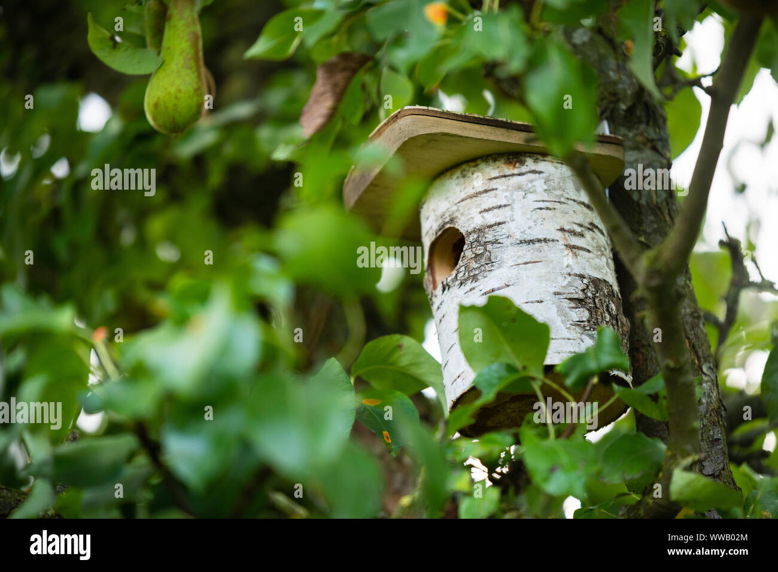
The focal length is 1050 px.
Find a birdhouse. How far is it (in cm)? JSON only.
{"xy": [500, 237], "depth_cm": 74.5}
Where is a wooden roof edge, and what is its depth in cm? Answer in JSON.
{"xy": [471, 119], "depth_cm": 75.3}
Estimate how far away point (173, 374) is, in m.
0.443
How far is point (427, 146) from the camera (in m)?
0.758
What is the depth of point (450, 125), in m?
0.742
